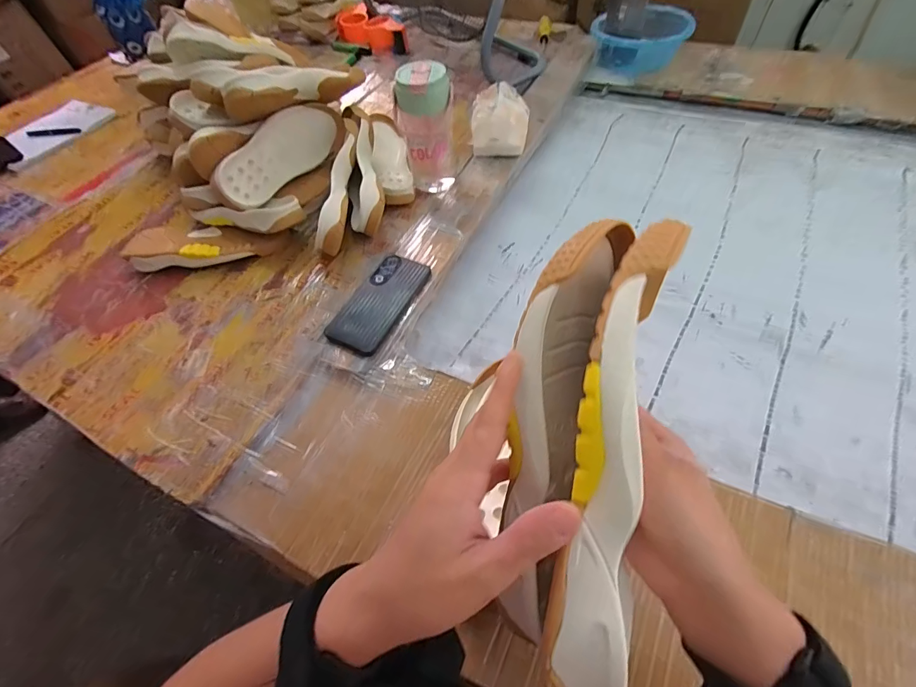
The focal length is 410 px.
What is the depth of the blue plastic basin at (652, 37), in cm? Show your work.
Edge pixels: (596, 49), (695, 28)
Real span: about 24.4 cm
Apparent span = sqrt((695 - 596)^2 + (49 - 28)^2) = 101 px
Depth = focal length * real span / apparent span = 410 * 24.4 / 101 = 99.0 cm
